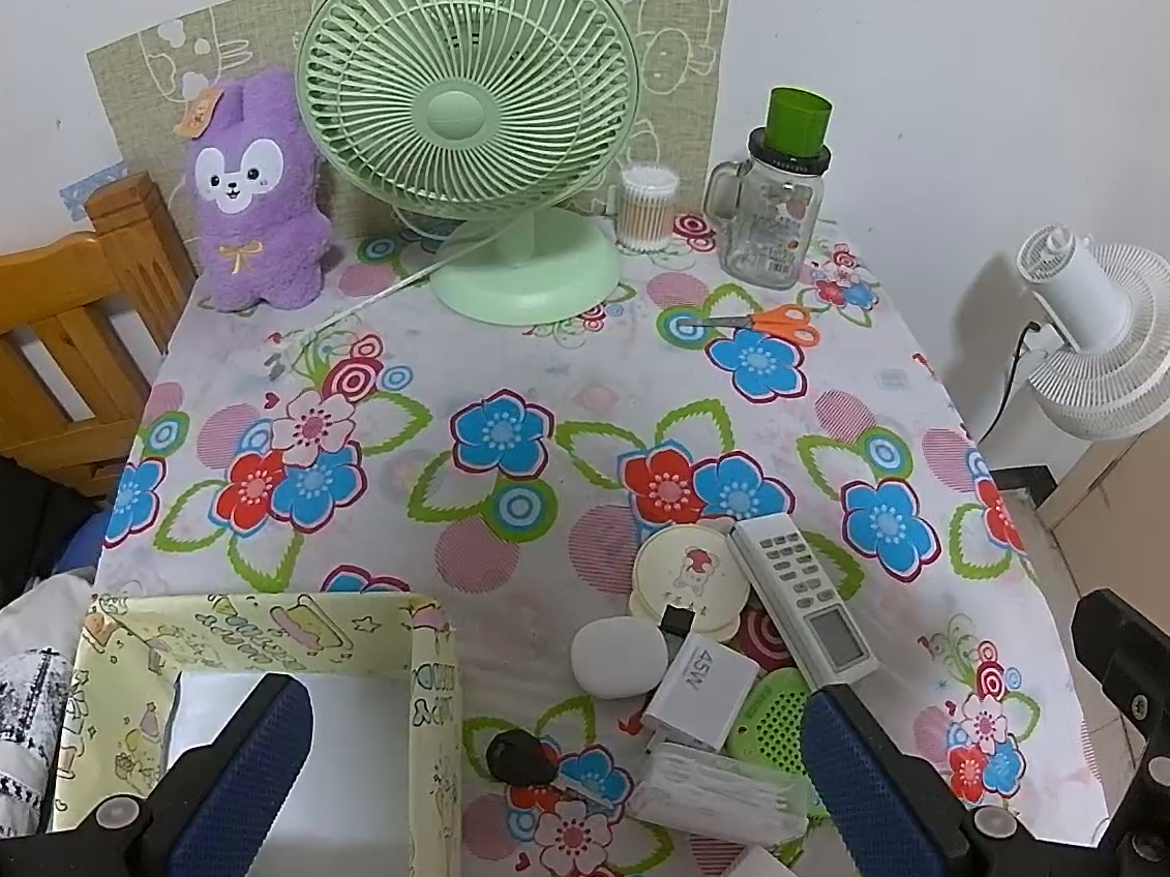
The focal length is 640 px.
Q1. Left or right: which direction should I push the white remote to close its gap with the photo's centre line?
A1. left

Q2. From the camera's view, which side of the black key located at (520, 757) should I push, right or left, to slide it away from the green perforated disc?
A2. right

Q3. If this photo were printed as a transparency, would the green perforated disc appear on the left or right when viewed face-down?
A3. left

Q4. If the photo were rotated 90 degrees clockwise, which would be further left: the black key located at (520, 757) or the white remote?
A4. the black key

